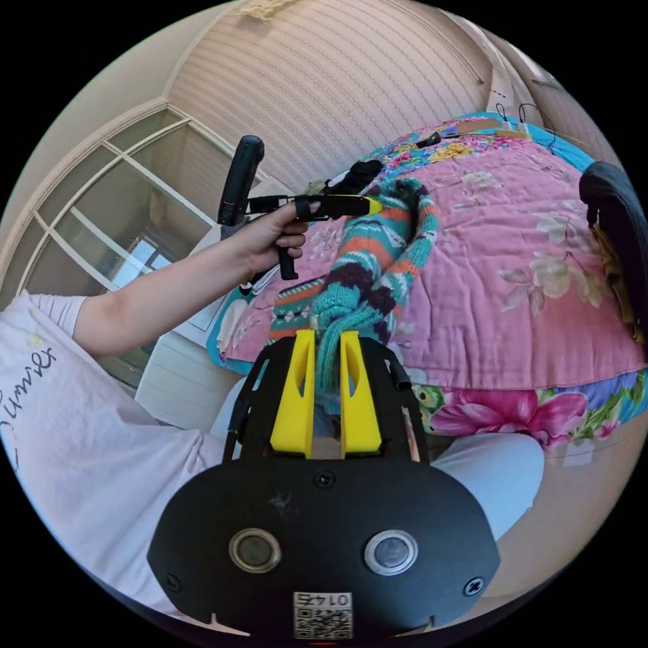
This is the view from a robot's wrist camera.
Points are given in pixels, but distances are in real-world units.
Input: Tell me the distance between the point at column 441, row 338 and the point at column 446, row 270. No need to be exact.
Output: Somewhere around 14 cm.
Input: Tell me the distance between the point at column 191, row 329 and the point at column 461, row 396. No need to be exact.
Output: Somewhere around 157 cm.
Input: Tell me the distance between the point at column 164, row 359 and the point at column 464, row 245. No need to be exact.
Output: Somewhere around 185 cm.
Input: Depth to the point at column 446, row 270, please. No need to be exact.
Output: Depth: 30 cm.
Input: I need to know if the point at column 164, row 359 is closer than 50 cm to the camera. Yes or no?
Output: No
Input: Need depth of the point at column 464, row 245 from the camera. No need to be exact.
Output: 29 cm from the camera.
